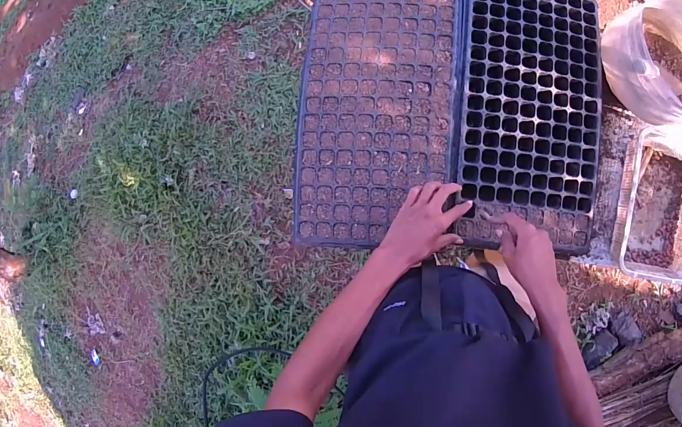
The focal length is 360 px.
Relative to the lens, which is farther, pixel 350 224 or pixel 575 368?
pixel 350 224

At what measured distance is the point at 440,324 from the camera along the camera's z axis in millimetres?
384

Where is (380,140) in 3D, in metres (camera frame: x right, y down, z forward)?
(0.064, -0.125, 0.610)

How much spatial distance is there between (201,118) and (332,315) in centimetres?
132.5

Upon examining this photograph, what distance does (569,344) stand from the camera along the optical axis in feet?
1.194

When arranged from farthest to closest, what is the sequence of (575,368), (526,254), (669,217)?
(669,217) → (526,254) → (575,368)

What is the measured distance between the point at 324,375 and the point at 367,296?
123mm

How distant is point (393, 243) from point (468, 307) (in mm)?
160

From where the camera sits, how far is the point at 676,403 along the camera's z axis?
82.7 centimetres

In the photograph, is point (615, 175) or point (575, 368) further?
point (615, 175)

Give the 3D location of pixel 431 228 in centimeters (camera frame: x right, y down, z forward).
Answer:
(13.2, 2.1, 52.3)

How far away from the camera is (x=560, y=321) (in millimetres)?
381

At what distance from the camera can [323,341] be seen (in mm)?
416

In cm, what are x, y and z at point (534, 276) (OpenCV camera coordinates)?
(25.0, 8.0, 41.7)

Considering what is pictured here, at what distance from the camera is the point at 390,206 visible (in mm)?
617

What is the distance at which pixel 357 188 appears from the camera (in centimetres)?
62.6

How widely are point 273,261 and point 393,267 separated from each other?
107.4 cm

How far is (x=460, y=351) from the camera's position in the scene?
0.312m

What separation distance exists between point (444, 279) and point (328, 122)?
0.335m

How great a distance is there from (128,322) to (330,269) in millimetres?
1301

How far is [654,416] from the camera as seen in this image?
0.933m

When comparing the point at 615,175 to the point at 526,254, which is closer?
the point at 526,254

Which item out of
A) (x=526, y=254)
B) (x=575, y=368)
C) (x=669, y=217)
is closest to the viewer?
(x=575, y=368)
